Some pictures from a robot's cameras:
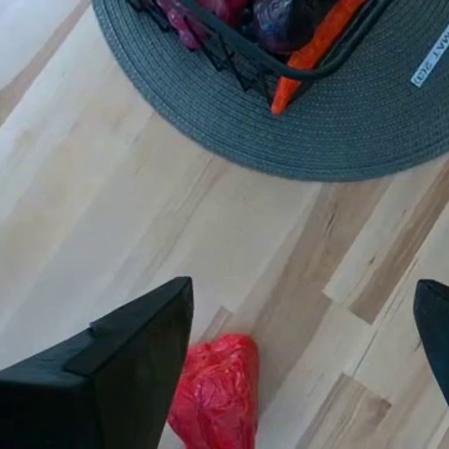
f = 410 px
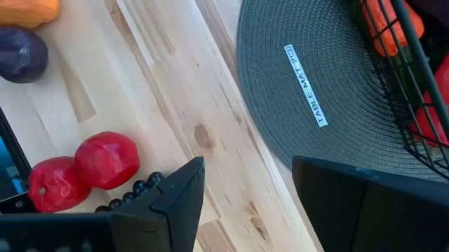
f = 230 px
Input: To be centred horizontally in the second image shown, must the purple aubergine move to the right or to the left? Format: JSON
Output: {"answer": "right"}
